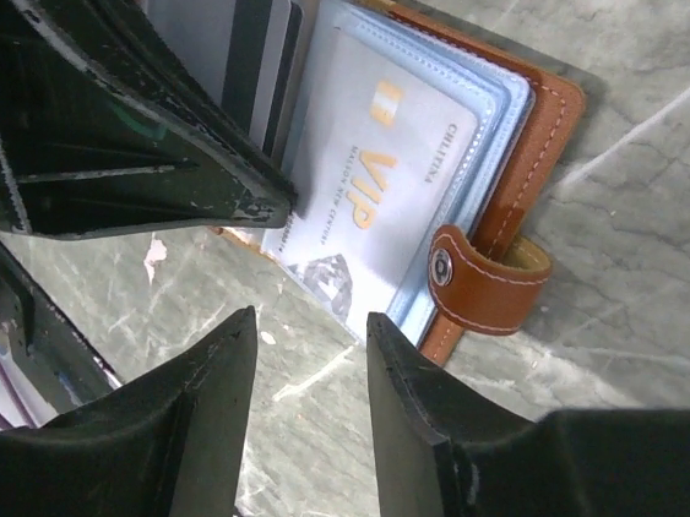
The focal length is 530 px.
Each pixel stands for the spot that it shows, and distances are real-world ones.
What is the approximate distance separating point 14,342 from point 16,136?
392 mm

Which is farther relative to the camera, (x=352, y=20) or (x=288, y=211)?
(x=288, y=211)

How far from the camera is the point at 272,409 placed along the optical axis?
24.9 centimetres

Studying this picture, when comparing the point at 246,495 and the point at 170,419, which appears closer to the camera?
the point at 170,419

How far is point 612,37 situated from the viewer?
118 millimetres

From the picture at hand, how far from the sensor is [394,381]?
92mm

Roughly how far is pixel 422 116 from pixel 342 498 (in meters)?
0.175

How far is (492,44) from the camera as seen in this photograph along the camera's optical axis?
0.133 meters

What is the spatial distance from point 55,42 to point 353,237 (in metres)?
0.097

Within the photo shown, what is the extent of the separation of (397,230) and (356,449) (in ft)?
0.352

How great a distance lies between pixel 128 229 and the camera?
167mm

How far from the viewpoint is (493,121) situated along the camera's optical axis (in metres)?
0.129

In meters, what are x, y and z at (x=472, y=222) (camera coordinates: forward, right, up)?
(0.141, 0.033, 0.010)

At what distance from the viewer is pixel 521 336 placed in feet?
0.511

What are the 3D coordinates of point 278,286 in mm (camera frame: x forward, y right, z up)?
(217, -27, -11)

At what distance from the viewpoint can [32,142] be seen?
145 mm

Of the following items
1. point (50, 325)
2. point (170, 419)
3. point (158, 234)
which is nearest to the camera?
point (170, 419)

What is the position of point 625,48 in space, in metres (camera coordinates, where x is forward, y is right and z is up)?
(0.117, 0.061, 0.046)

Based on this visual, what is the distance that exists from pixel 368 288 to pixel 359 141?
0.155 feet

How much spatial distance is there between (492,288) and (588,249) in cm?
2.9

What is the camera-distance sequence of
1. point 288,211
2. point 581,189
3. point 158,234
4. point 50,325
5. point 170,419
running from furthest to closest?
point 50,325 > point 158,234 > point 288,211 > point 581,189 > point 170,419

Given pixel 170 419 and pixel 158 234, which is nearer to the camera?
pixel 170 419

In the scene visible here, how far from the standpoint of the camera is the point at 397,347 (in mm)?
111
